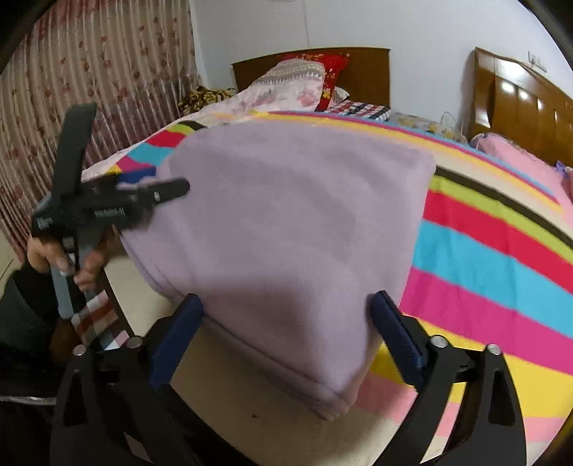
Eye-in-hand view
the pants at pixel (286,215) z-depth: 14.6 centimetres.
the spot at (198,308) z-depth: 10.0 centimetres.
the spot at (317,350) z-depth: 8.7 centimetres.
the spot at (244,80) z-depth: 169.5 centimetres.
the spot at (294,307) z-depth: 10.1 centimetres.
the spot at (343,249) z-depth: 12.5 centimetres.
